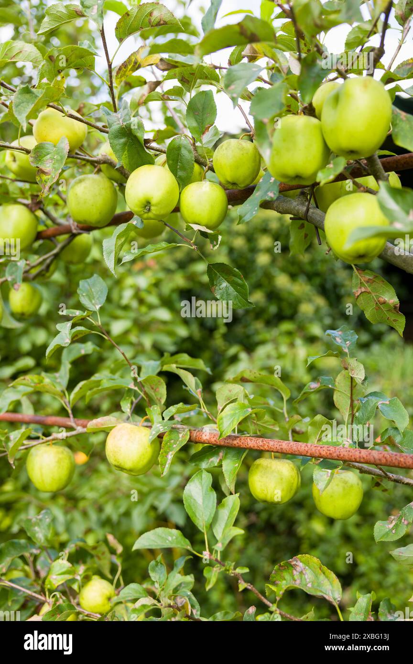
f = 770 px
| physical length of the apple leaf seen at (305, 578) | 0.089 m |
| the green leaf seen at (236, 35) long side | 0.072 m |
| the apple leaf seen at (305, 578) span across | 0.047 m |
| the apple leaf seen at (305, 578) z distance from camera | 0.999 m |
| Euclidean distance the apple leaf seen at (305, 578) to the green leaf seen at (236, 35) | 0.666 m |
